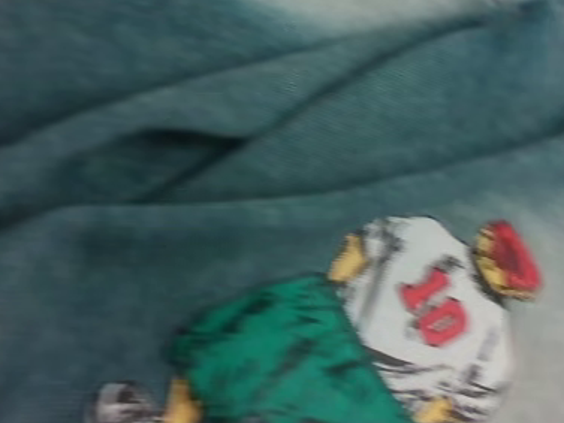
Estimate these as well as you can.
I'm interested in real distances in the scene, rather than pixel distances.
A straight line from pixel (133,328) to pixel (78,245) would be 23 millimeters long.
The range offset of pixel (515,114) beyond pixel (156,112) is 84 millimeters.
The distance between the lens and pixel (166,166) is 212 millimeters.
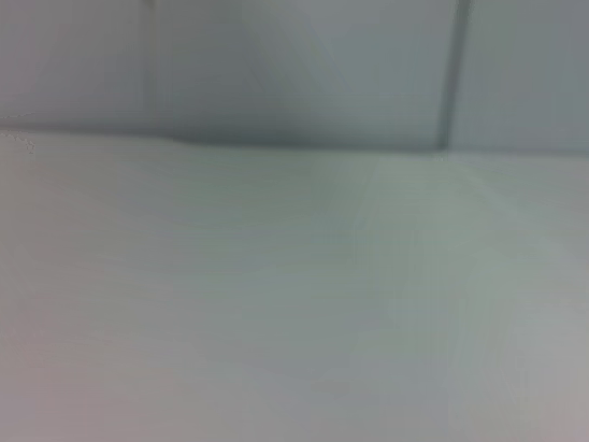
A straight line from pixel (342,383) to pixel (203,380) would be 84 millimeters long.
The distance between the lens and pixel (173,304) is 468 millimeters.
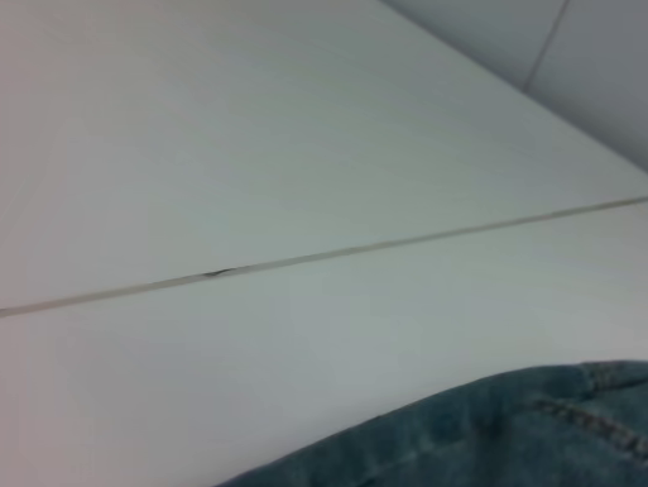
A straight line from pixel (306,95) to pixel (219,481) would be 358 millimeters long.
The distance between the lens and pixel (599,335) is 414 millimeters.
